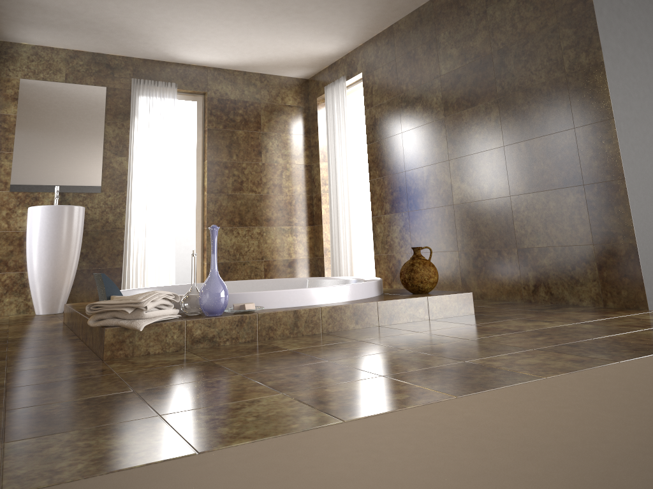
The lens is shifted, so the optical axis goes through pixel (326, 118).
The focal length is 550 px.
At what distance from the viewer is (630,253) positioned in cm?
308

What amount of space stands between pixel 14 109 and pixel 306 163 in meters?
3.06

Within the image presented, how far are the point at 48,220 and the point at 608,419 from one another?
4.60 metres

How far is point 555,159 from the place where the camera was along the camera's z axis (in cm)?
356

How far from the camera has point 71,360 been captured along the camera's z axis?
88.4 inches

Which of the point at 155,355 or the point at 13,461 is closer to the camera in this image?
the point at 13,461

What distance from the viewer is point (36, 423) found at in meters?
1.34

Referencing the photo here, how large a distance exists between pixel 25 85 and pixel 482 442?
17.4ft

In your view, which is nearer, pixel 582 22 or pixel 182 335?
pixel 182 335

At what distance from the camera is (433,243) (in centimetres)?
454

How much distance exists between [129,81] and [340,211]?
102 inches

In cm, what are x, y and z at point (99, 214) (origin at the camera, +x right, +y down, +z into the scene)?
(-218, 93, 529)

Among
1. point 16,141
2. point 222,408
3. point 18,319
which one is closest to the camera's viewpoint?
point 222,408

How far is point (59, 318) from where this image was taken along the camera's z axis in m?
4.25

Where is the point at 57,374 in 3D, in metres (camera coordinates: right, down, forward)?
(-0.96, 0.92, 1.97)

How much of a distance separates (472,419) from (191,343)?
151 centimetres

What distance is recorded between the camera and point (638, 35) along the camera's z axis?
3569mm

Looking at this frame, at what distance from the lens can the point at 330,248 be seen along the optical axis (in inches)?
243

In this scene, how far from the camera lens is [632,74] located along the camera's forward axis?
3427 mm

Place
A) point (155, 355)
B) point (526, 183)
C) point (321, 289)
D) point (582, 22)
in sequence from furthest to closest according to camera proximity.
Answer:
point (526, 183)
point (582, 22)
point (321, 289)
point (155, 355)

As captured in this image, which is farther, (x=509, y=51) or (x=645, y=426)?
(x=509, y=51)

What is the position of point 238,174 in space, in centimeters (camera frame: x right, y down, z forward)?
(-97, 62, 607)

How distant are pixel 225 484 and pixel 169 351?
60.8 inches
